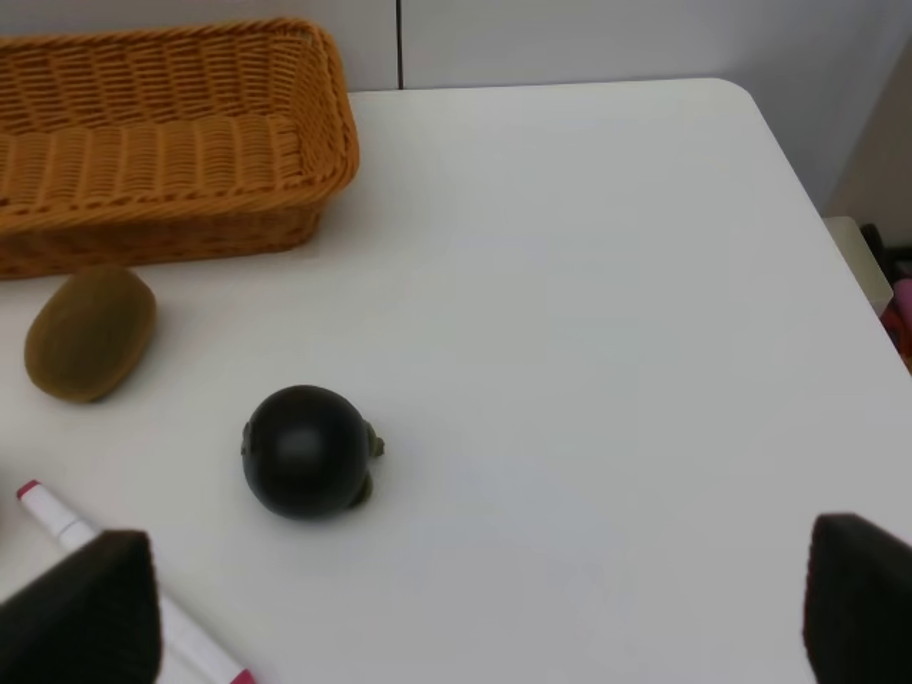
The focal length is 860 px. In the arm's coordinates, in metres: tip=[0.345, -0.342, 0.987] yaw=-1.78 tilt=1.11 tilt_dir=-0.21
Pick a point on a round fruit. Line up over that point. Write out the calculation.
Round fruit: pixel (302, 449)
Where the gripper would land: below the picture
Offset right in the picture ≈ -0.071 m
Offset up in the picture ≈ 0.164 m
Picture right, in the arm's axes = (cos(yaw), sin(yaw)) = (cos(-1.78), sin(-1.78)) = (-0.208, -0.978)
Picture up, in the arm's axes = (-sin(yaw), cos(yaw)) = (0.978, -0.208)
Move = offset right × picture right + offset up × picture up = -0.071 × (-0.208, -0.978) + 0.164 × (0.978, -0.208) = (0.175, 0.035) m
New position = tip + move = (0.345, -0.342) + (0.175, 0.035) = (0.520, -0.307) m
Length of the move = √(0.175² + 0.035²) = 0.178 m
Lined up to begin with (within 0.02 m)? 0.178 ≥ 0.02, so no
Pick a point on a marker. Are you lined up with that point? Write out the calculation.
Marker: pixel (64, 530)
Where the gripper would land: below the picture
Offset right in the picture ≈ -0.184 m
Offset up in the picture ≈ 0.146 m
Picture right, in the arm's axes = (cos(yaw), sin(yaw)) = (cos(-1.78), sin(-1.78)) = (-0.208, -0.978)
Picture up, in the arm's axes = (-sin(yaw), cos(yaw)) = (0.978, -0.208)
Move = offset right × picture right + offset up × picture up = -0.184 × (-0.208, -0.978) + 0.146 × (0.978, -0.208) = (0.181, 0.150) m
New position = tip + move = (0.345, -0.342) + (0.181, 0.150) = (0.526, -0.192) m
Length of the move = √(0.181² + 0.150²) = 0.235 m
Lined up (within 0.02 m)? 0.235 ≥ 0.02, so no
